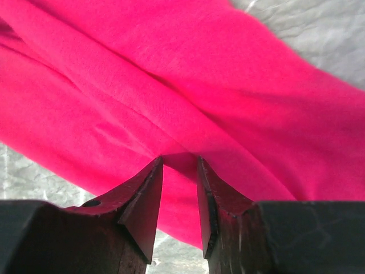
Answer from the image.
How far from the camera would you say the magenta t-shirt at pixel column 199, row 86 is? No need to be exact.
14 cm
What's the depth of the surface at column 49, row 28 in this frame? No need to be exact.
14 cm
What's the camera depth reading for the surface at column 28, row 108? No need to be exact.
17 cm
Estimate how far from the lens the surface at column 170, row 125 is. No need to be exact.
15 cm
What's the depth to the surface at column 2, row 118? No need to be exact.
17 cm
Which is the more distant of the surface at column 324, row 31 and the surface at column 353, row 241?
The surface at column 324, row 31
